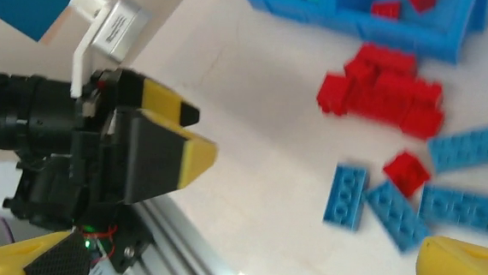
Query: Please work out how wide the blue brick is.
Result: about 1.4 inches
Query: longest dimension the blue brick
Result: about 2.5 inches
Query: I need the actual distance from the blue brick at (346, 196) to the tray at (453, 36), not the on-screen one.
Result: about 7.2 inches
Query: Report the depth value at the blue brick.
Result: about 13.5 inches
